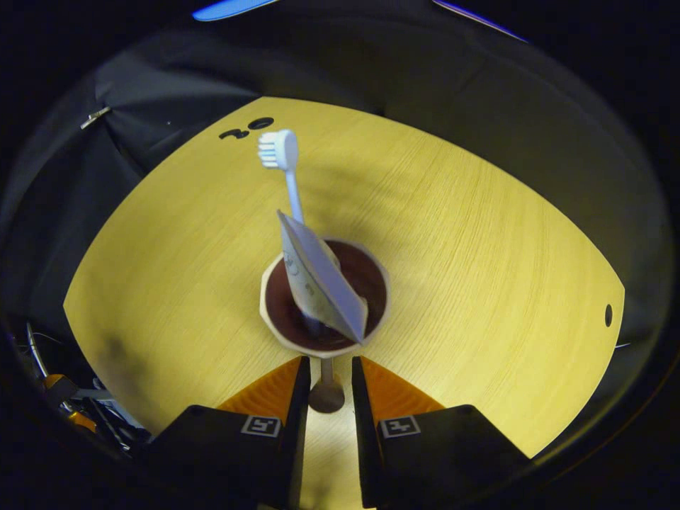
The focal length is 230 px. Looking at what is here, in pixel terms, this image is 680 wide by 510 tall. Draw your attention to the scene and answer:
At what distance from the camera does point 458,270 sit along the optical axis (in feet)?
0.765

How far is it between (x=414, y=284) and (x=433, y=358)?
90mm

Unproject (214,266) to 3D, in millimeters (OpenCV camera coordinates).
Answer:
(-147, 15, 240)

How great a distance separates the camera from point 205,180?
30.3cm

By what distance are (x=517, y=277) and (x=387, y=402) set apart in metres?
0.252

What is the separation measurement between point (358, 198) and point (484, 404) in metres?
0.323

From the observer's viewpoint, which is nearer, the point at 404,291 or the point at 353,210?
the point at 404,291

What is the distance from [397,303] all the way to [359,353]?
0.221 feet

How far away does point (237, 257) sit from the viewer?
0.245m

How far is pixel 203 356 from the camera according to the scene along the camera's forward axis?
0.195 meters

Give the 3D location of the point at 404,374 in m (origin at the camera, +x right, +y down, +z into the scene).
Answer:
(0.065, 0.132, 0.189)

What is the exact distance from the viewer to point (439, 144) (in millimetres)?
327

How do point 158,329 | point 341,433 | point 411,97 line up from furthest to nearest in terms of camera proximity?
1. point 411,97
2. point 158,329
3. point 341,433

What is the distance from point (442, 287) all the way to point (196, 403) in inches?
12.60

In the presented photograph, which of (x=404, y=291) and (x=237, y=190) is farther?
(x=237, y=190)

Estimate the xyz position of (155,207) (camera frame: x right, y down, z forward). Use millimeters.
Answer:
(-311, -95, 285)

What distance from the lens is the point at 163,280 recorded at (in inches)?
9.13

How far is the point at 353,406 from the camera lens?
17.4cm

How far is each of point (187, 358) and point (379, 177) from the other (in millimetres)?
356

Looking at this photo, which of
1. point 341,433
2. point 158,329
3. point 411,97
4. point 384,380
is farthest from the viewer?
point 411,97

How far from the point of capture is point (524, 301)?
0.211 metres

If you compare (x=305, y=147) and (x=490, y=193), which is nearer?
(x=490, y=193)

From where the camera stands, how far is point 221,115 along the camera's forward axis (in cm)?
44.7
